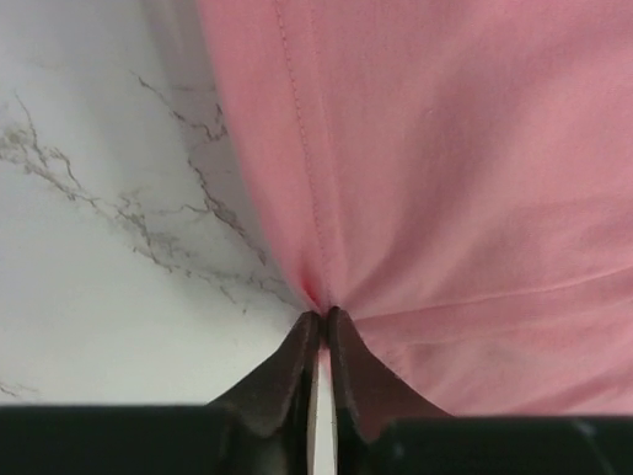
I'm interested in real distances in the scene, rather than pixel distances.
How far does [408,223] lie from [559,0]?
6.6 centimetres

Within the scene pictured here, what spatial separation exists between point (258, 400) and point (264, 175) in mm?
65

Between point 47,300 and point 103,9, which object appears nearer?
point 103,9

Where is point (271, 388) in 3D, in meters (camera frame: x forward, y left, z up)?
(0.086, 0.008, -0.027)

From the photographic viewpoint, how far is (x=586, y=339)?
0.176m

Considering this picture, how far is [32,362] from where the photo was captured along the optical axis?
6.15 inches

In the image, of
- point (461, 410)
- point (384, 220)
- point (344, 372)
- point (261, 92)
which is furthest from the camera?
point (461, 410)

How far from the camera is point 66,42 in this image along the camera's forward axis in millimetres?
110

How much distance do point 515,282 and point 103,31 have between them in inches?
5.37

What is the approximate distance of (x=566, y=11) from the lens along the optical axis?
0.117m

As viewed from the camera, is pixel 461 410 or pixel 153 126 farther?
pixel 461 410

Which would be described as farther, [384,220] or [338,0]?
[384,220]

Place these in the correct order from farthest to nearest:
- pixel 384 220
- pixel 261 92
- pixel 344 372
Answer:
pixel 384 220 > pixel 261 92 > pixel 344 372

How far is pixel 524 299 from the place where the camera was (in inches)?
6.33

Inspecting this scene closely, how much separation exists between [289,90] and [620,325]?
149 millimetres

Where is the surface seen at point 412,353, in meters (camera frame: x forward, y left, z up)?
(0.169, -0.034, -0.041)

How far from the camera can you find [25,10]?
106 mm

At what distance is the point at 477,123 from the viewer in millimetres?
128

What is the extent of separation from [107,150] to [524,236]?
121 mm

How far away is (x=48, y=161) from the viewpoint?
123mm

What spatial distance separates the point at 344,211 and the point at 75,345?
0.097 meters

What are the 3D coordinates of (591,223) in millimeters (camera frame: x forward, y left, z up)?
(148, -86, 4)

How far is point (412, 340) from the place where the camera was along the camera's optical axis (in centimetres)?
16.5
